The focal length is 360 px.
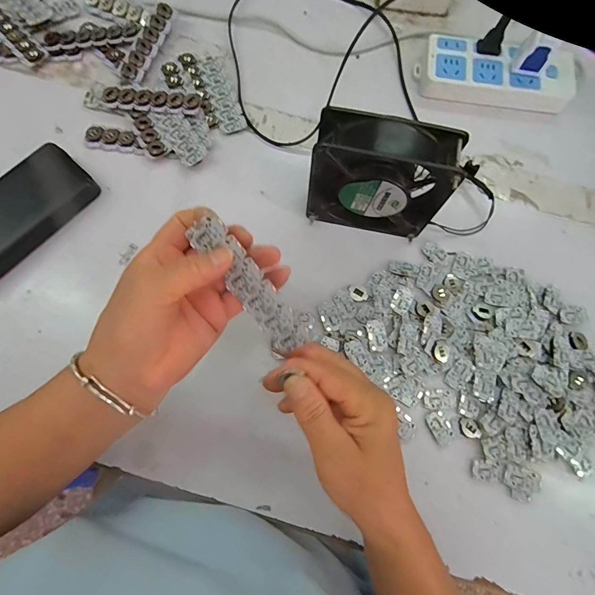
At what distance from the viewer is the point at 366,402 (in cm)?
23.4

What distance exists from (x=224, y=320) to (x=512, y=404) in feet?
0.89

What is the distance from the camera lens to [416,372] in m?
0.34

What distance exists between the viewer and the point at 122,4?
44.5 cm

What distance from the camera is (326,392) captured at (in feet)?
0.78

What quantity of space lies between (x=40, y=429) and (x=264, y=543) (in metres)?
0.18

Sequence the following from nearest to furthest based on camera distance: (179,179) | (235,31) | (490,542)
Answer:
1. (490,542)
2. (179,179)
3. (235,31)

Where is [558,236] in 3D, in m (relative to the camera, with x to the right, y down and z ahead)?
(0.280, -0.065, 0.391)

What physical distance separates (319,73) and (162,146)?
0.21 m

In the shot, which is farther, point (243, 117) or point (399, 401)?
point (243, 117)

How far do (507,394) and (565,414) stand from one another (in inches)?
2.19

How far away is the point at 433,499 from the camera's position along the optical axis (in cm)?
32.6

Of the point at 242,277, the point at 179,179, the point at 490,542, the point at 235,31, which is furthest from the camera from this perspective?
the point at 235,31

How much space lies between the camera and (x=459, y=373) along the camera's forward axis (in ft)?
1.14

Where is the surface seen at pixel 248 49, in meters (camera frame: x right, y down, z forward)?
(-0.060, -0.300, 0.442)

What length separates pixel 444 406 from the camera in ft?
1.11

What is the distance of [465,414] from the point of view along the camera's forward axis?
339 mm

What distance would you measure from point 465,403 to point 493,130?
1.036 feet

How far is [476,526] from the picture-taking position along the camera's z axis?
321 millimetres

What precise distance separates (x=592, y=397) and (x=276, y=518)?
12.30 inches

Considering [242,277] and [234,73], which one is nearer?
[242,277]

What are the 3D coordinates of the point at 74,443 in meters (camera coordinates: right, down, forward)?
(-0.146, 0.096, 0.239)
